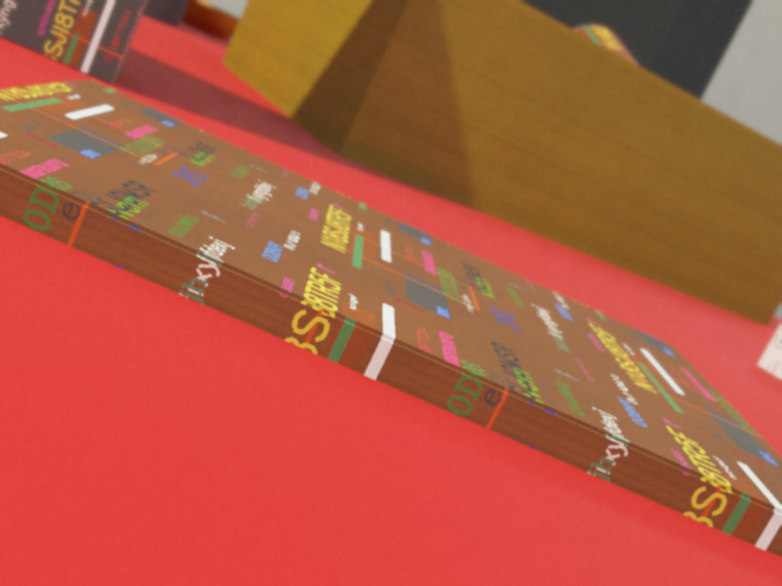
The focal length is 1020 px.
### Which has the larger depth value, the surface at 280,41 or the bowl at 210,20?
bowl at 210,20

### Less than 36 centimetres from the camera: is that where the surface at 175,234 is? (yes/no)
Yes.

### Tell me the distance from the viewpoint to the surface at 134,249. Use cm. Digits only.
21.5

